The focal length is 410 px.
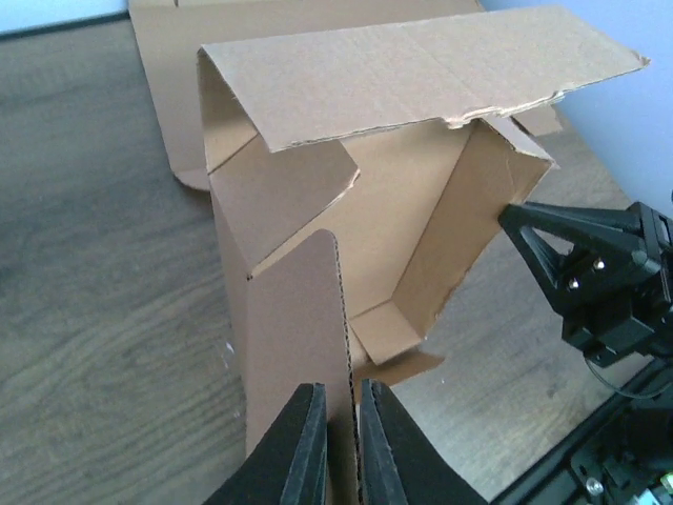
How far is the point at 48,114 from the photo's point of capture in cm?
45.5

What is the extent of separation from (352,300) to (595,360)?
8.39 inches

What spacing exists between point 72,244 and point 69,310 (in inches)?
2.70

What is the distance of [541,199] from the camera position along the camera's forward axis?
576 mm

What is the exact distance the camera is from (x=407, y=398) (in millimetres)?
434

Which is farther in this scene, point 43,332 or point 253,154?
point 43,332

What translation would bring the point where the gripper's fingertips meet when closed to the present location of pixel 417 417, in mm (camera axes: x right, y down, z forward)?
(80, 133, 333)

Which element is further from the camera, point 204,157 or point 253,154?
point 204,157

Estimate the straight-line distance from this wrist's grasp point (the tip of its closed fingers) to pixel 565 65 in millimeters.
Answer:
178

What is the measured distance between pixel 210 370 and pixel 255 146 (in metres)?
0.292

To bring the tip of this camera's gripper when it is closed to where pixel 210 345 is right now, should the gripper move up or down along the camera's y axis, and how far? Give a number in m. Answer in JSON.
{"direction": "down", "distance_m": 0.054}

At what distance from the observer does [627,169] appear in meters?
0.653

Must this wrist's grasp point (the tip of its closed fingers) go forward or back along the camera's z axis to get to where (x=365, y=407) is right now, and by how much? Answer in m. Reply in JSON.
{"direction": "back", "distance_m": 0.017}

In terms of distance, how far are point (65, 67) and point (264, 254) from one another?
494 millimetres

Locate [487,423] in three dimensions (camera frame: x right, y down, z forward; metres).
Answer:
(0.158, 0.181, 0.442)

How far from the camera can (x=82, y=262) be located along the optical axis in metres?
0.407

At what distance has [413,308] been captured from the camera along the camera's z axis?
0.421 meters

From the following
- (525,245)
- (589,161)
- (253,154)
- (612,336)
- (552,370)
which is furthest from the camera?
(589,161)

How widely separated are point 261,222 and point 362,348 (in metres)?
0.299

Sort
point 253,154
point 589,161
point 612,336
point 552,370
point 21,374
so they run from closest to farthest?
point 253,154, point 612,336, point 21,374, point 552,370, point 589,161

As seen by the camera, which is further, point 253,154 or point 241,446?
point 241,446

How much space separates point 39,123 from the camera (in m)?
0.449

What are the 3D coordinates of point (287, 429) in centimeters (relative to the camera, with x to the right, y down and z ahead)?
(-0.9, 2.9, 6.8)

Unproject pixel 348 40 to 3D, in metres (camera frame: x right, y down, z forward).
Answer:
(0.003, -0.080, 0.151)

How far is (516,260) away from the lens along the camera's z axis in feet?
1.735

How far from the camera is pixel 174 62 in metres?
0.513

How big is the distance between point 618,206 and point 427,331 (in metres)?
0.403
